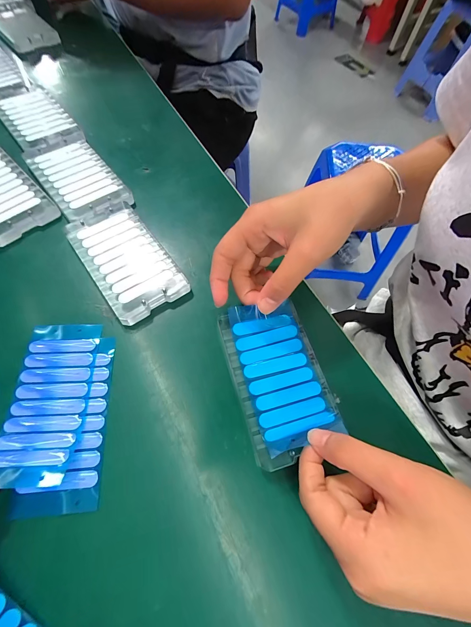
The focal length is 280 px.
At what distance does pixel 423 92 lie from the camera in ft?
4.919

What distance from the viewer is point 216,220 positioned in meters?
0.300

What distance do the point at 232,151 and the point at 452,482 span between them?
76.3 centimetres

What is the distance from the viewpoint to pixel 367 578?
129 millimetres

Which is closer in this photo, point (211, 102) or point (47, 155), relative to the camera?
point (47, 155)

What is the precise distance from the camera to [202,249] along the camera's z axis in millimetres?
282

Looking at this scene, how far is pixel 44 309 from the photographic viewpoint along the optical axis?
24.5cm

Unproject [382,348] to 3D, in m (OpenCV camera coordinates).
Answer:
(0.167, 0.040, 0.324)

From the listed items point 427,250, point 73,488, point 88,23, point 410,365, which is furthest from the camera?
point 88,23

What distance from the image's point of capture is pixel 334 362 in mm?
247

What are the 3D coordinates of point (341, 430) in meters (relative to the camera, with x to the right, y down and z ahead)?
(0.073, 0.081, 0.197)

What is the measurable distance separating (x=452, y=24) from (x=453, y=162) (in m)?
1.976

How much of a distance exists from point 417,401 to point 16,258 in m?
0.415

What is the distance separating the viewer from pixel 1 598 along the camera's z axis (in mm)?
156

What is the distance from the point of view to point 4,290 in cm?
25.3

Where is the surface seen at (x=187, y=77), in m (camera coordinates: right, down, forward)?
(-0.101, -0.490, 0.586)

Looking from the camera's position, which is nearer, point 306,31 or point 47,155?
point 47,155

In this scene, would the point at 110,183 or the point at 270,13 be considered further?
the point at 270,13

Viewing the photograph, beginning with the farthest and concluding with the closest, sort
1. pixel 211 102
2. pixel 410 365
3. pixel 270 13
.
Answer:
pixel 270 13, pixel 211 102, pixel 410 365

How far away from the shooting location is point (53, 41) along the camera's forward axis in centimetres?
42.6

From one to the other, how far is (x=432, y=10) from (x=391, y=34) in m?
0.228

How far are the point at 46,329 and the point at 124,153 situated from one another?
23.3cm

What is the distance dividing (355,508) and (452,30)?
2.224 meters
